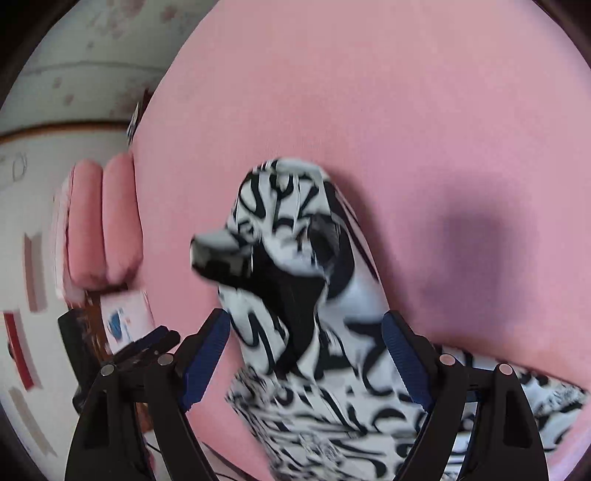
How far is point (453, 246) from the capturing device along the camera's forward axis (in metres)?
0.176

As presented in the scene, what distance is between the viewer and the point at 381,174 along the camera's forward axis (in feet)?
0.691

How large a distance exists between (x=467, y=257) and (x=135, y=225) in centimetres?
125.3

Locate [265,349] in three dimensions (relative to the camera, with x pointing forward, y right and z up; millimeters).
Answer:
(305, -53, -136)

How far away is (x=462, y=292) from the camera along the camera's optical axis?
0.175 metres

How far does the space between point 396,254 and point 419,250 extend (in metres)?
0.024

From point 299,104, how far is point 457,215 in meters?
0.237

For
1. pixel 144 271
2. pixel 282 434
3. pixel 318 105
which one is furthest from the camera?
pixel 144 271

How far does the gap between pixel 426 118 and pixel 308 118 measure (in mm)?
146

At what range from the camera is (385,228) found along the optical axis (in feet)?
0.713

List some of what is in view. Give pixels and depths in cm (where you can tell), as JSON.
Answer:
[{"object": "small white cushion", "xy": [126, 322], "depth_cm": 87.2}, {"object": "pale wall", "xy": [55, 93]}, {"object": "hood", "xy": [296, 229]}]

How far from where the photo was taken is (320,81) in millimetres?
231

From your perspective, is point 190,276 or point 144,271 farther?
point 144,271

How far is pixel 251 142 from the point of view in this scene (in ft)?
1.066

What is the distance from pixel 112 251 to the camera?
0.882m

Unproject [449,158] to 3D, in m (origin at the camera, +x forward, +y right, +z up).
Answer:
(0.166, 0.138, 0.090)

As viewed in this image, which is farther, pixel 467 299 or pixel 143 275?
pixel 143 275

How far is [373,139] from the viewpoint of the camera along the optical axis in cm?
20.9
